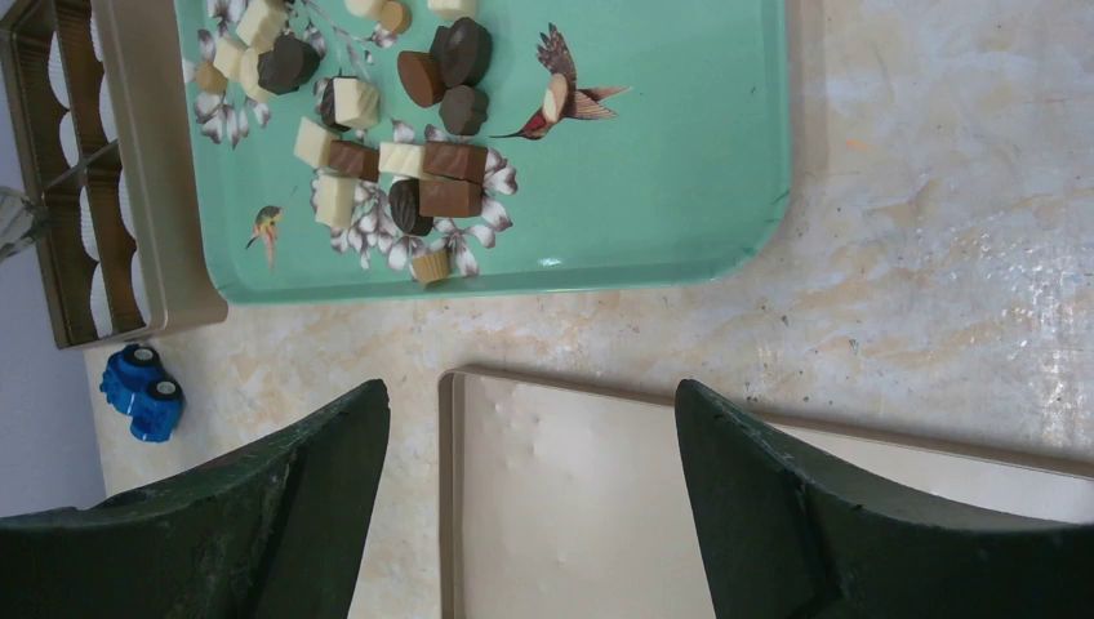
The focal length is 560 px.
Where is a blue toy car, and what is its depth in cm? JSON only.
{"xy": [142, 392], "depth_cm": 52.0}
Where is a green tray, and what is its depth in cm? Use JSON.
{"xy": [636, 200], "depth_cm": 28.0}
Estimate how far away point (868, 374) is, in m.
0.239
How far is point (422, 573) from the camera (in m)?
0.393
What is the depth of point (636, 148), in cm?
27.7
